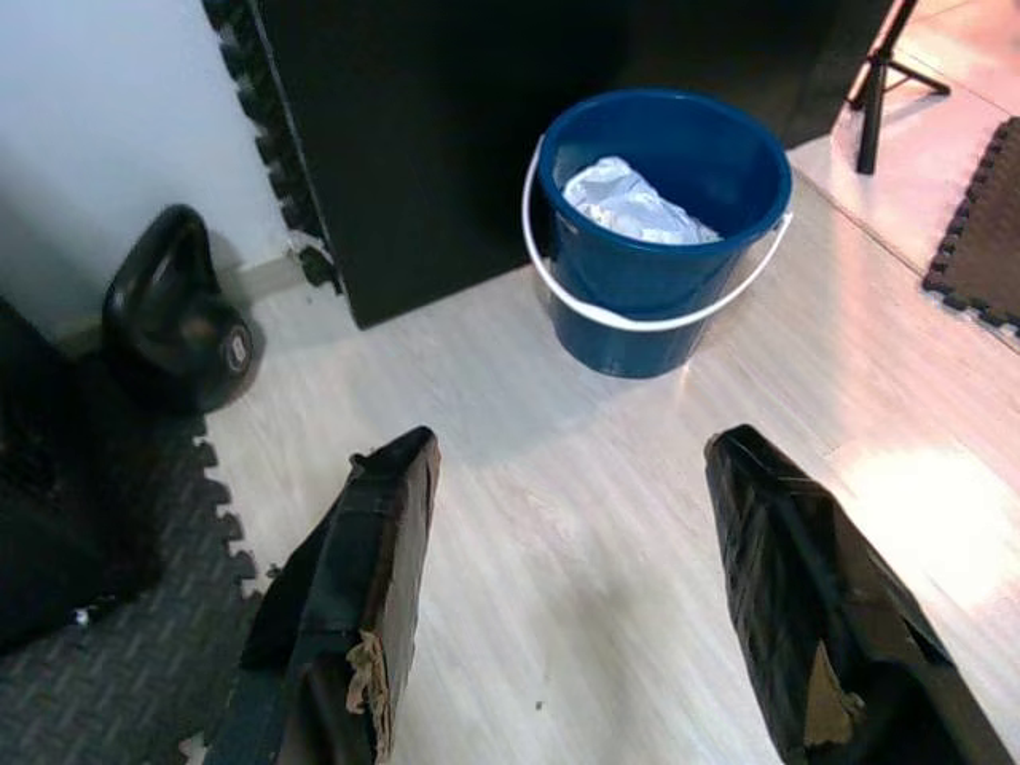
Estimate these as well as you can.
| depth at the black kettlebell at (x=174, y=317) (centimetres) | 77 |
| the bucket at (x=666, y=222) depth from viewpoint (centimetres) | 86 |
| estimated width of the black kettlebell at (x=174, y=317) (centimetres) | 15 |
